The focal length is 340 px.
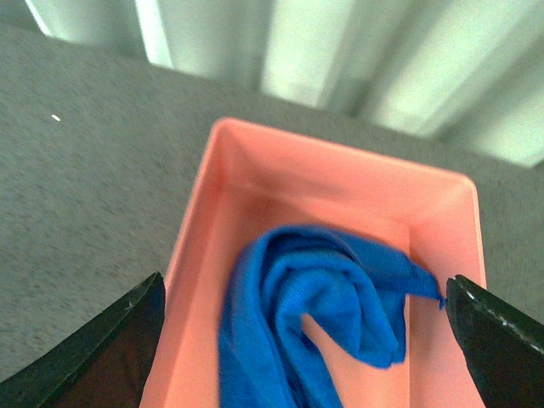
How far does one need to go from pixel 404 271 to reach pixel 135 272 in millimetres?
268

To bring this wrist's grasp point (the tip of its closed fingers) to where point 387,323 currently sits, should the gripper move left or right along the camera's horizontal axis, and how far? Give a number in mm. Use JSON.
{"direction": "right", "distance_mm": 95}

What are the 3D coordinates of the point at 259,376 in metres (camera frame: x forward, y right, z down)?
(0.264, -0.010, 0.132)

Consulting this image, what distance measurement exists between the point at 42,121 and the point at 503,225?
1.897 ft

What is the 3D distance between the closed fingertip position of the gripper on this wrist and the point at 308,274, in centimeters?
17.1

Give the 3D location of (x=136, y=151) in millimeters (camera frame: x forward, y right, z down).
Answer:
(394, -158, -66)

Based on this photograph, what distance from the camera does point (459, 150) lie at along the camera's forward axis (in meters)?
0.469

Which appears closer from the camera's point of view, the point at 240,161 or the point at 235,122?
the point at 235,122

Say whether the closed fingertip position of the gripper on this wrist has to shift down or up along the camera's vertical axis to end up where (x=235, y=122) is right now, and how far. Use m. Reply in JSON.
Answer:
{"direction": "up", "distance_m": 0.099}

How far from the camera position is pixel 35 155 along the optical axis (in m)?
0.373

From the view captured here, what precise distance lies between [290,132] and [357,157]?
0.145 m

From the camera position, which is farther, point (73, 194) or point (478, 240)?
point (73, 194)

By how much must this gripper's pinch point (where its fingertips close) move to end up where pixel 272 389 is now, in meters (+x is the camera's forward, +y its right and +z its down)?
(0.155, -0.008, 0.116)

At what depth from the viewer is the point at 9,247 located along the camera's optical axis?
0.330 metres

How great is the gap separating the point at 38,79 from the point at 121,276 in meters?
0.277

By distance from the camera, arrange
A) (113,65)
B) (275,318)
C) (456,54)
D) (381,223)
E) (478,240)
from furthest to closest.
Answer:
(113,65), (381,223), (456,54), (478,240), (275,318)

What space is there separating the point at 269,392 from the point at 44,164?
13.11 inches

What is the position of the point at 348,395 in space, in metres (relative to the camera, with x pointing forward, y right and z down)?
(0.320, 0.073, 0.179)

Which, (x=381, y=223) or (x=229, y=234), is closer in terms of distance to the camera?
(x=229, y=234)

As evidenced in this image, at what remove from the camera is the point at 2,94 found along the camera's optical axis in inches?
15.62

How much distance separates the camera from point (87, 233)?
347mm

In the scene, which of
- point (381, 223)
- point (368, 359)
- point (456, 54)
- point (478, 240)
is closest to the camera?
point (478, 240)

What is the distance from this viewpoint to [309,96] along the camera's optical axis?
45.5 cm

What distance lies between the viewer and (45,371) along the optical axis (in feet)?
0.206

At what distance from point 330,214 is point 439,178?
123mm

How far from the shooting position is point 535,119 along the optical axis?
0.412 meters

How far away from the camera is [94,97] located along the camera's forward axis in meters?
0.416
